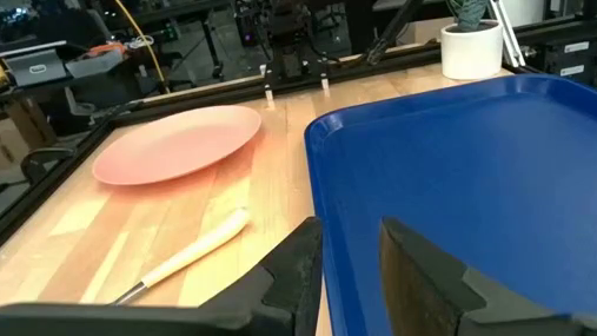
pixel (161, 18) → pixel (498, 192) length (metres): 3.45
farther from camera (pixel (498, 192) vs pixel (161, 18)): pixel (161, 18)
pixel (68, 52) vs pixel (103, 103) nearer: pixel (68, 52)
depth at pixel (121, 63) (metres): 2.05
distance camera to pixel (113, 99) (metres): 2.83
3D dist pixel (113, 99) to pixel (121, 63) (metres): 0.88
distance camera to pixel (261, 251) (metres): 0.35
